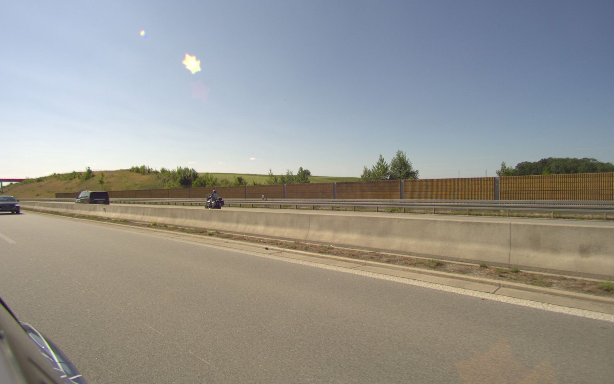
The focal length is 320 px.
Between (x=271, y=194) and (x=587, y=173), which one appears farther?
(x=271, y=194)

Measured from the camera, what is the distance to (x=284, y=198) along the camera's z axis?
31292mm

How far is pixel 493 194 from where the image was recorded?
19.4m

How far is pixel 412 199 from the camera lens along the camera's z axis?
22.7m

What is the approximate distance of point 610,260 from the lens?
5053mm

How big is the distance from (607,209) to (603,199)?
1677 millimetres

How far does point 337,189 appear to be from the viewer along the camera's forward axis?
27.0 meters

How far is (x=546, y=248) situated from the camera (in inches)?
222

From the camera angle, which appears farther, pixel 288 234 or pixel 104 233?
pixel 104 233

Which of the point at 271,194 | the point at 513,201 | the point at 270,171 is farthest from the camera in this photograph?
the point at 270,171

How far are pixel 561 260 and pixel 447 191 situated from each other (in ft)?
54.6

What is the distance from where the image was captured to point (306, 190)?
1151 inches

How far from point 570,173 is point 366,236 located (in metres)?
15.8

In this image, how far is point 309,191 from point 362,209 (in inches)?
220

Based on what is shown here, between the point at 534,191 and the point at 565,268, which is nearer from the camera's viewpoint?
the point at 565,268

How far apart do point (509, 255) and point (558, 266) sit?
2.33ft

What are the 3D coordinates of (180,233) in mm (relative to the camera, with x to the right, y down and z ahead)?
(-4761, 1596, 12471)

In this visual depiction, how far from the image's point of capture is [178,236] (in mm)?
11812

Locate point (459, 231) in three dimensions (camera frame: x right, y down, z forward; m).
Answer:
(3.23, 0.81, 6.55)

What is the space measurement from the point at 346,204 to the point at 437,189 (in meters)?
6.53

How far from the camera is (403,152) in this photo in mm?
28844

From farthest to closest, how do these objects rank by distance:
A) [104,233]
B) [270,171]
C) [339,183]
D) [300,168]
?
[270,171]
[300,168]
[339,183]
[104,233]

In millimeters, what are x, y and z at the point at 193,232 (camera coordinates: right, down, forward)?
(-4142, 1529, 12166)
